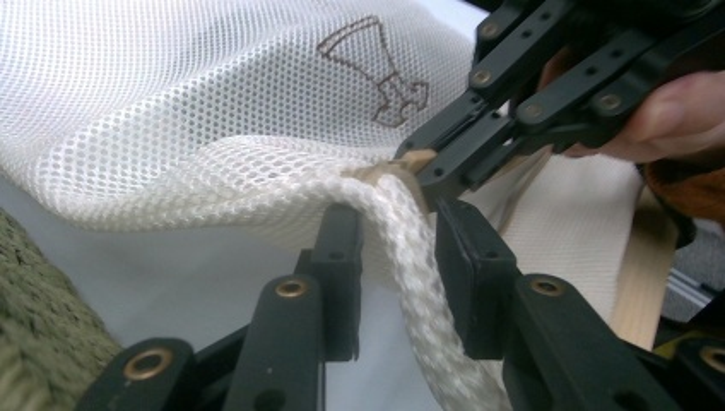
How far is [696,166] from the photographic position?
8.38 inches

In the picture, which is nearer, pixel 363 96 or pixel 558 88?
pixel 558 88

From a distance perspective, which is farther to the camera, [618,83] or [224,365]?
[618,83]

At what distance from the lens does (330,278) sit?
7.3 cm

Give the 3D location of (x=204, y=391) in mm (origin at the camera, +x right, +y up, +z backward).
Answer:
(-26, -31, -61)

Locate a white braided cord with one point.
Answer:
(411,283)

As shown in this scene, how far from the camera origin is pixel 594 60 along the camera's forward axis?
12.9cm

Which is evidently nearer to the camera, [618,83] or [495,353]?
[495,353]

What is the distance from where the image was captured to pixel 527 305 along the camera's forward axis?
0.064 meters

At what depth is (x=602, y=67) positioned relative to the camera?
12.7 cm

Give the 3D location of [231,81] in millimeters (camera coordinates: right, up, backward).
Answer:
(-70, 66, -197)

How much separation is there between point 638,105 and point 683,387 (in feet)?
0.349

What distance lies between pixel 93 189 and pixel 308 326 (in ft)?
0.494

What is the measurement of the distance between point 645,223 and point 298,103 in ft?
0.953

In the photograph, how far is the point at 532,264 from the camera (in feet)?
0.748

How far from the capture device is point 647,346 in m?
0.235

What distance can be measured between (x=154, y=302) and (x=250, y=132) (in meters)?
0.099

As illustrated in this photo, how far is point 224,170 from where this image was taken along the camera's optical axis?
10.7 centimetres
